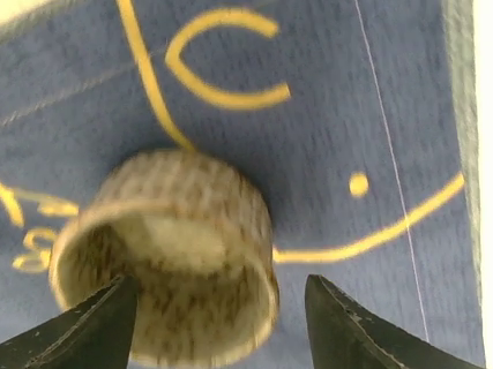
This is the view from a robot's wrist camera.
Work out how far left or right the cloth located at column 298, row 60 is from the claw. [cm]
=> Probably 2.3 cm to the right.
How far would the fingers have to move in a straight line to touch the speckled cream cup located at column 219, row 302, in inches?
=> The fingertips are 0.8 in from the speckled cream cup located at column 219, row 302.
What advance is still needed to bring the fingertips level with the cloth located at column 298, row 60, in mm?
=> 38 mm or so.
